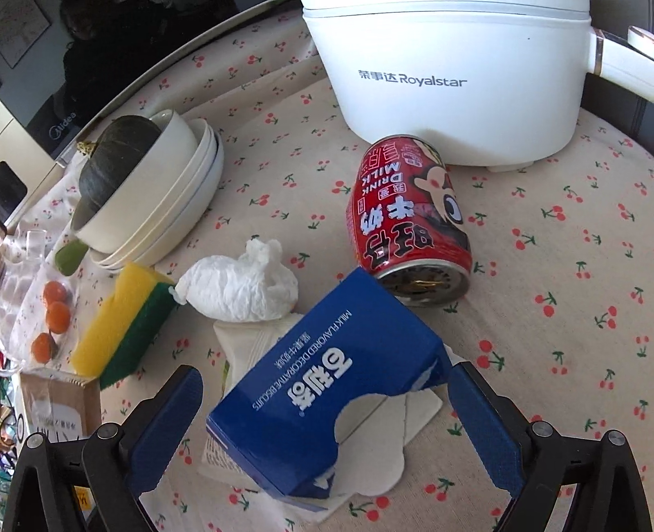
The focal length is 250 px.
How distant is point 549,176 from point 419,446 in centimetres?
21.0

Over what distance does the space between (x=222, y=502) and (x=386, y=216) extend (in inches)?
7.84

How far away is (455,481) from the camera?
98 mm

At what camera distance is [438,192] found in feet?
0.453

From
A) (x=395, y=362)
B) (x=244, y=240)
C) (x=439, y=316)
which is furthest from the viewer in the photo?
(x=244, y=240)

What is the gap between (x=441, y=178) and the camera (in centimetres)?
14.7

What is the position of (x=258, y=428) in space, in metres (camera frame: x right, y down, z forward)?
(-0.028, 0.063, 0.101)

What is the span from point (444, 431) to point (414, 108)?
0.199m

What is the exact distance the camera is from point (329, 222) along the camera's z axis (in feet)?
0.678

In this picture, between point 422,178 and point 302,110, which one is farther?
point 302,110

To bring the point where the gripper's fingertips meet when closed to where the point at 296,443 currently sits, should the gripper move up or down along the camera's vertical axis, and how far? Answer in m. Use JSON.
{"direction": "down", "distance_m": 0.031}

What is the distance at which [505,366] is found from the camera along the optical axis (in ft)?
0.389

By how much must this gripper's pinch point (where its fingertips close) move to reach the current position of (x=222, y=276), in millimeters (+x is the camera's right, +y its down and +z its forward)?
(-58, -34, 19)

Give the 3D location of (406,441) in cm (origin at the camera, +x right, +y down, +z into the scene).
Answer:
(3.8, 8.2, 11.5)

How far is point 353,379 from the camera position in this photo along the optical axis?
0.106 m

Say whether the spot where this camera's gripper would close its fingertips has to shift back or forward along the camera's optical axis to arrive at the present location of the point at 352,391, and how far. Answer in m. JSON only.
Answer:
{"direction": "back", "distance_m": 0.025}

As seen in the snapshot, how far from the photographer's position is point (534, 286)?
0.133 metres

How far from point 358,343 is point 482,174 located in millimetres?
165

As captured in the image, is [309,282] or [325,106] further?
[325,106]

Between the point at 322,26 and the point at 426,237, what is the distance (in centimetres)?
17.7

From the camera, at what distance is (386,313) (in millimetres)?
115

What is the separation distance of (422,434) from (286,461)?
2.64 inches

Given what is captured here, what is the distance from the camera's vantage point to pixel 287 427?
10.0 centimetres

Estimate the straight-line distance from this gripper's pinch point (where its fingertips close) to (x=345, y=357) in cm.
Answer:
2.0

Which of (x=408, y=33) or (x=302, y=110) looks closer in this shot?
(x=408, y=33)

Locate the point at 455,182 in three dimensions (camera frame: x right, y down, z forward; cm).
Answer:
(9.6, -6.6, 18.9)

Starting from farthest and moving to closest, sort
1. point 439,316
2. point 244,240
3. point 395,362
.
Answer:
point 244,240
point 439,316
point 395,362
